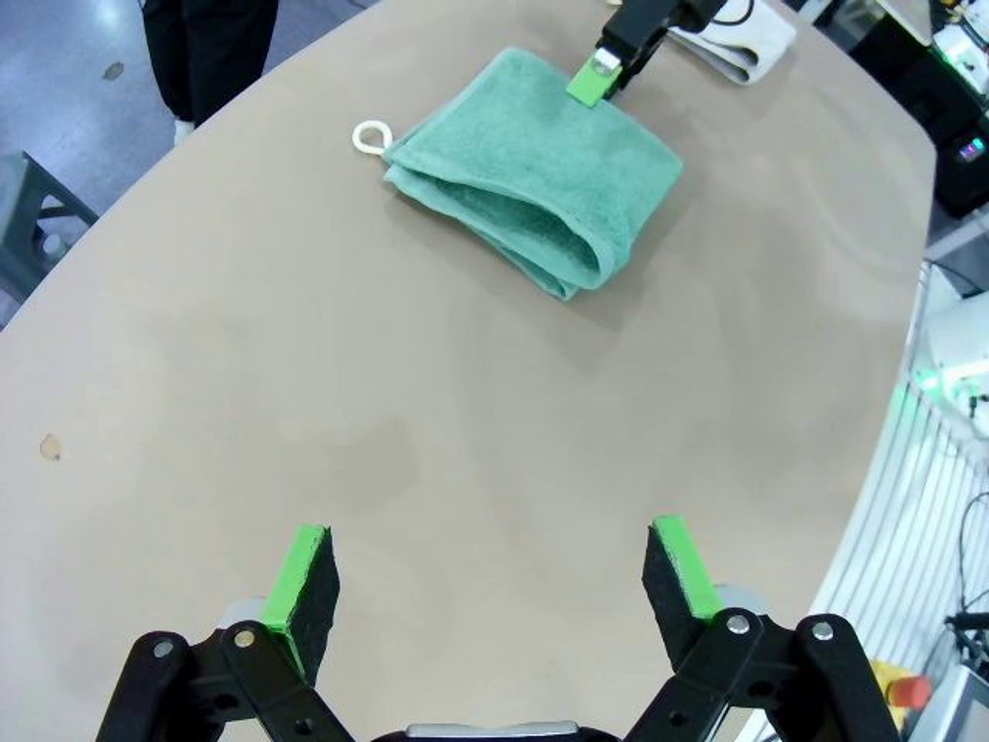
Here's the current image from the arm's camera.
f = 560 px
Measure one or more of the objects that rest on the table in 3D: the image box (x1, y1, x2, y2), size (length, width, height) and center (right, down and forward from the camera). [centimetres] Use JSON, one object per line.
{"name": "green towel", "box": [383, 48, 681, 298], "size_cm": [17.7, 17.6, 2.6], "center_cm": [3.7, -15.8, 39.5]}

